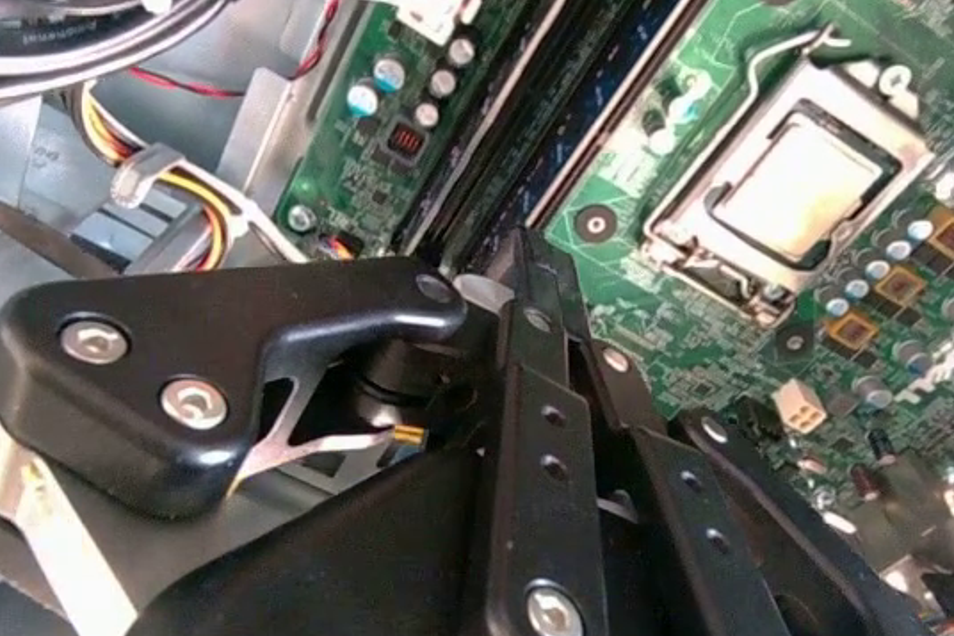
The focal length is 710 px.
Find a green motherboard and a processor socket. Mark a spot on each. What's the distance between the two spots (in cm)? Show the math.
Green motherboard: pixel (929, 4), depth ≈ 16.5 cm
Processor socket: pixel (814, 155), depth ≈ 18.1 cm
Offset across the image ≈ 3.8 cm
Depth offset = 18.1 - 16.5 = 1.6 cm
Total distance = √(offset across the image² + depth offset²) = √(3.8² + 1.6²) = 4.1 cm
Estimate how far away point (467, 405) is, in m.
0.111
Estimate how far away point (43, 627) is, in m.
0.194
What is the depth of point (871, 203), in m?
0.187
